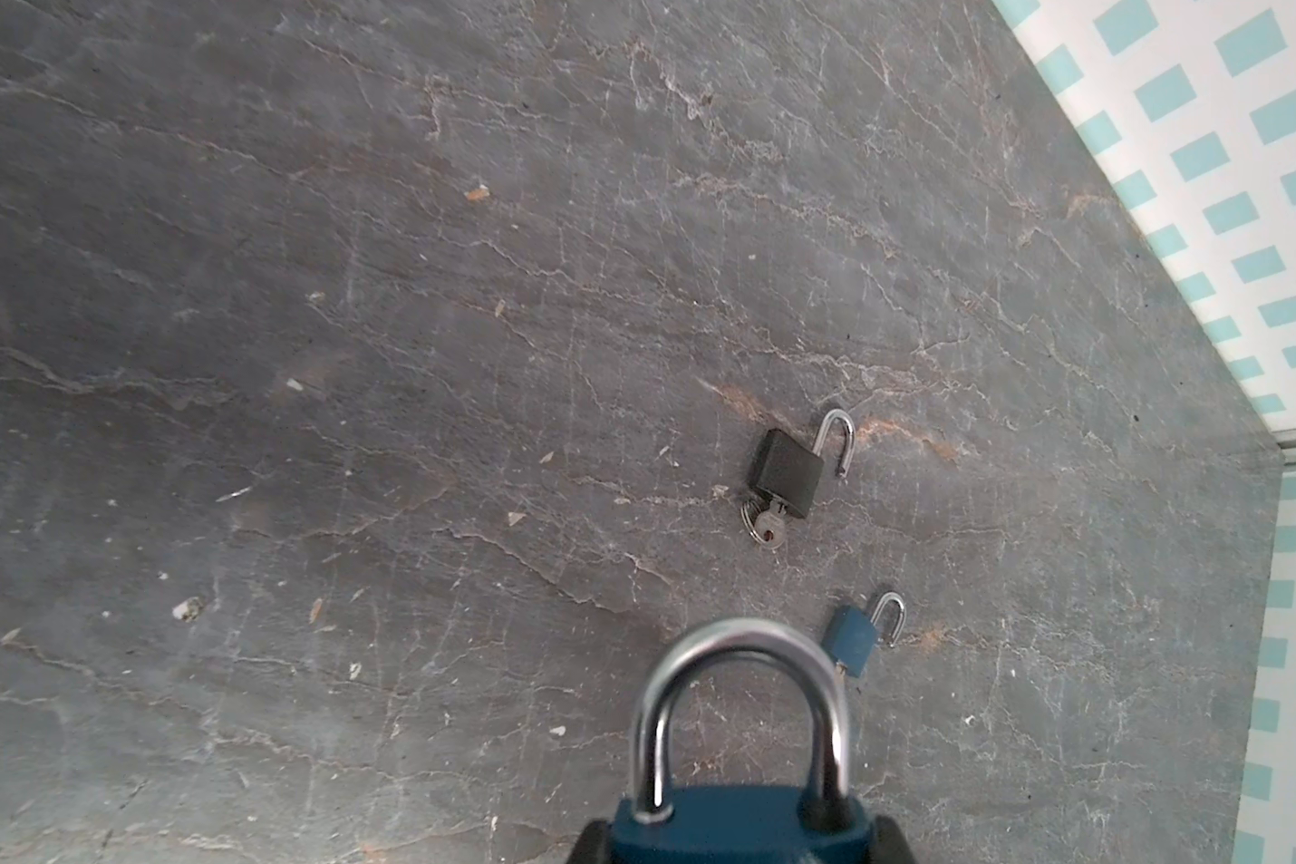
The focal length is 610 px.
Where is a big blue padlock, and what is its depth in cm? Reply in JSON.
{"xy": [739, 861], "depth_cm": 7.8}
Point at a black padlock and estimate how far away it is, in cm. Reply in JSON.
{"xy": [787, 469], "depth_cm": 27.6}
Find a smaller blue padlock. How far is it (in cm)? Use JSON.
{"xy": [854, 631], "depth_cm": 29.5}
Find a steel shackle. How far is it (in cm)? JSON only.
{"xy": [732, 638], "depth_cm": 8.6}
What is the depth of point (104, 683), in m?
0.165
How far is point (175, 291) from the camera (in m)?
0.178
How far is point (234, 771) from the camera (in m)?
0.179
